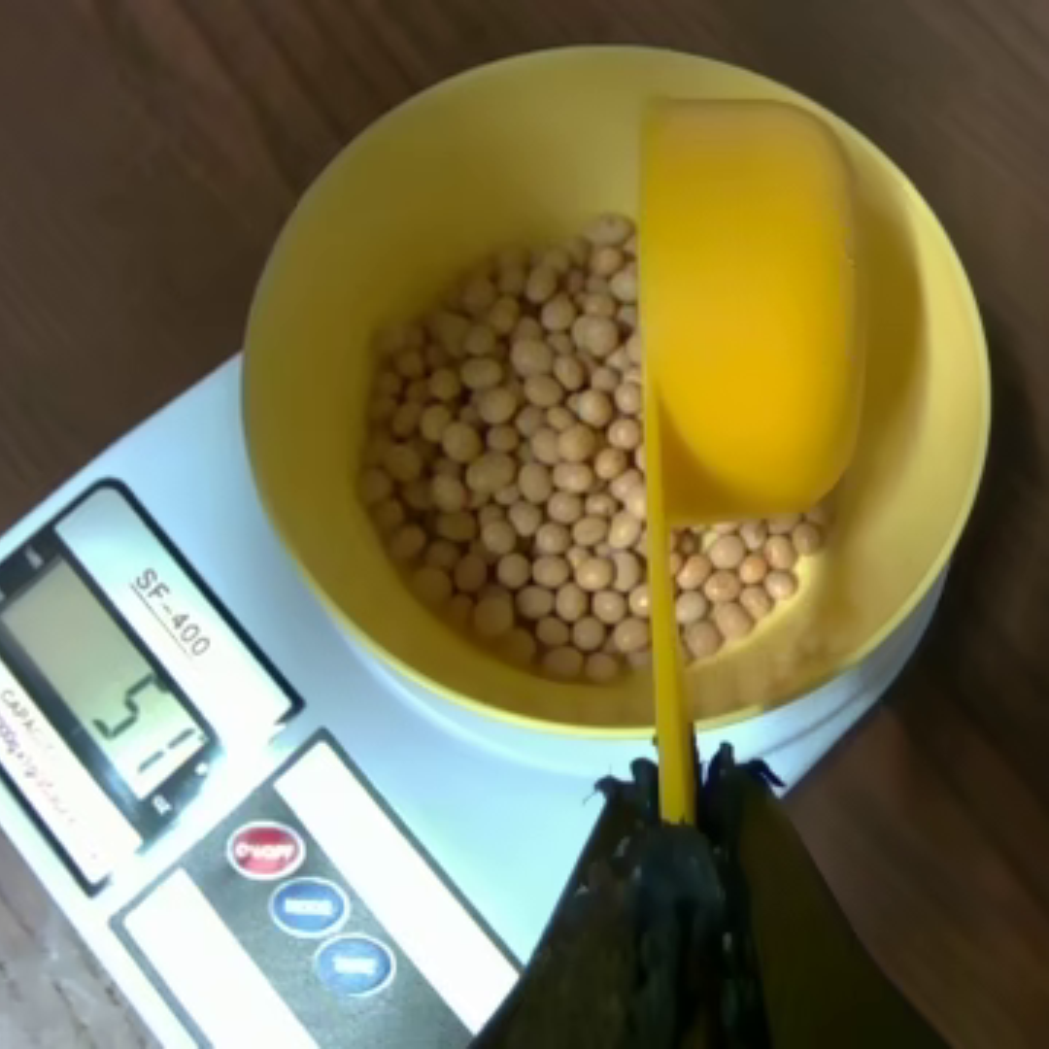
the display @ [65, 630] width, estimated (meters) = 0.018
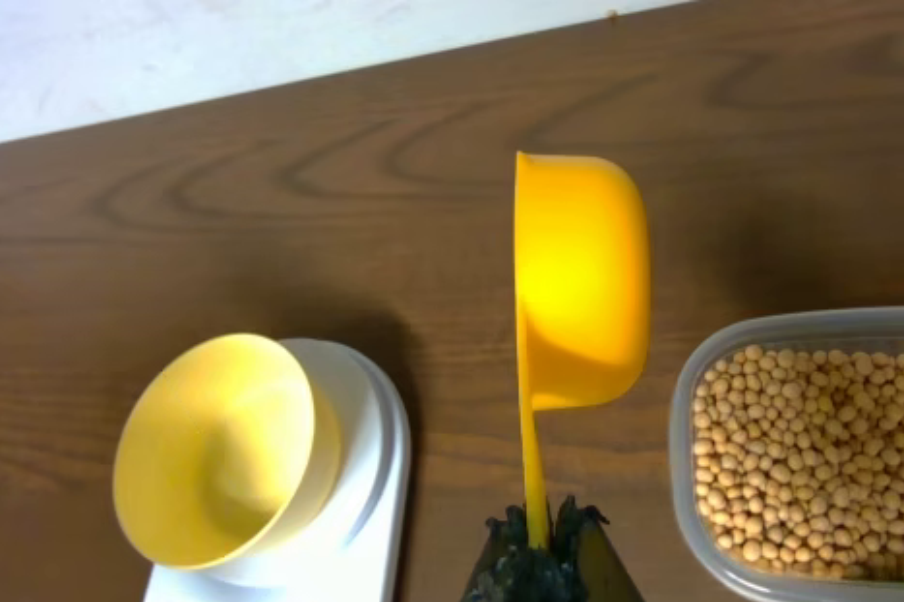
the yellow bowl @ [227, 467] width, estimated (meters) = 0.120
